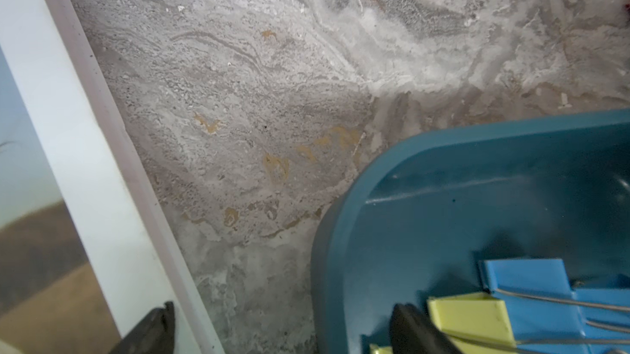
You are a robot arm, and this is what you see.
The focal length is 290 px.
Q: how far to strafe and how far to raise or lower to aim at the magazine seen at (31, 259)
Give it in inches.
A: Left 3.2 in, up 0.7 in.
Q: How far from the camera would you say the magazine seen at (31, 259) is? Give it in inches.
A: 3.6 in.
